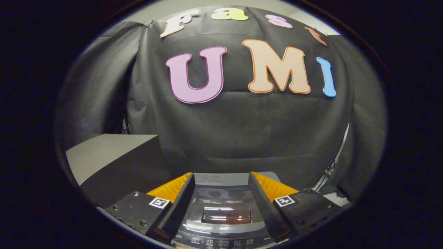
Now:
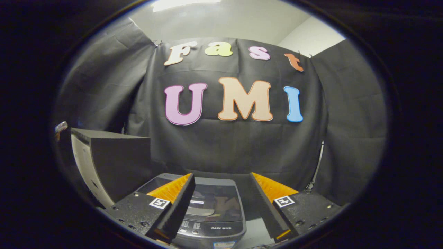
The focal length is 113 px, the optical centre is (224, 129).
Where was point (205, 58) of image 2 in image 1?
[214, 22]
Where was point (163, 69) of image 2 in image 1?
[160, 41]
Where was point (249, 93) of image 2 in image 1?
[284, 59]
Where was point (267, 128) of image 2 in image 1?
[303, 102]
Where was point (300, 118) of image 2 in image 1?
[334, 93]
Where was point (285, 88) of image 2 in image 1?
[317, 59]
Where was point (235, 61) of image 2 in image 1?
[255, 25]
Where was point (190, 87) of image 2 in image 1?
[202, 53]
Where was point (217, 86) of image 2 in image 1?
[240, 50]
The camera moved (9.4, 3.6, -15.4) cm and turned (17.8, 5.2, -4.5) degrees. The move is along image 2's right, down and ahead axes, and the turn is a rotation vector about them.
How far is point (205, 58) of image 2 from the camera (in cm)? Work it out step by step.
Match in image 1: (214, 22)
Lens distortion: too large to triangulate
Depth by eye: about 64.5 cm
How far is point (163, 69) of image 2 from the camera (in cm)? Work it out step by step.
Match in image 1: (160, 41)
Lens distortion: too large to triangulate
Depth by eye: about 64.8 cm
